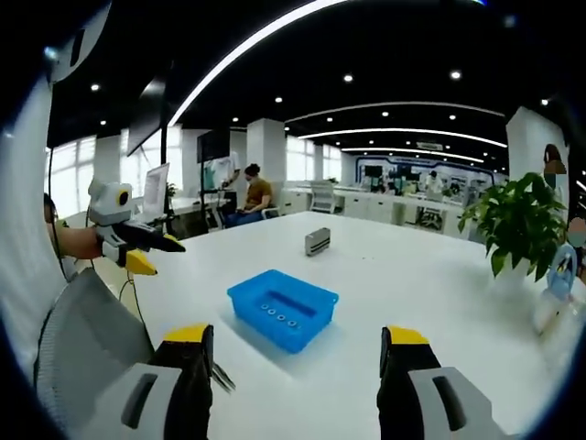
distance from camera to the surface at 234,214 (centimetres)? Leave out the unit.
220.5

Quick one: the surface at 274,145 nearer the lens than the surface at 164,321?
no

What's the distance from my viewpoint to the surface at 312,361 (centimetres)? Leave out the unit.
23.4

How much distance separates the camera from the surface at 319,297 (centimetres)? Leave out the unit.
31.9

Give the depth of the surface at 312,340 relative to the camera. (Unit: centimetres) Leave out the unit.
27.6

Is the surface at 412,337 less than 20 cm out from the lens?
yes

